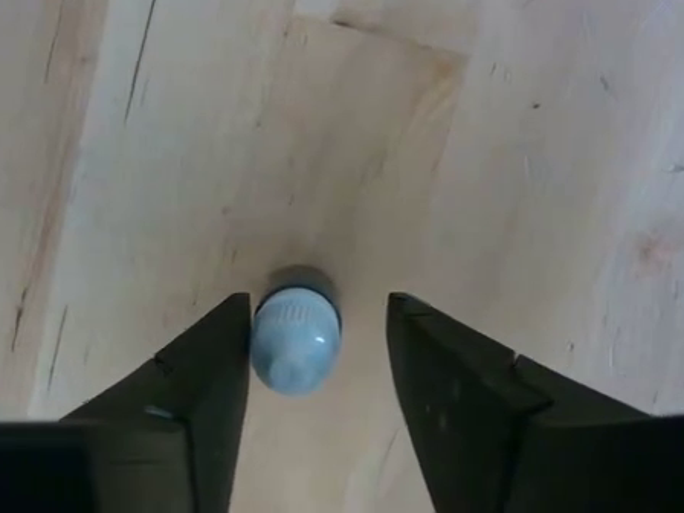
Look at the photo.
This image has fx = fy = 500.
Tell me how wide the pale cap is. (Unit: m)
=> 0.017
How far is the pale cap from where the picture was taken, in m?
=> 0.088
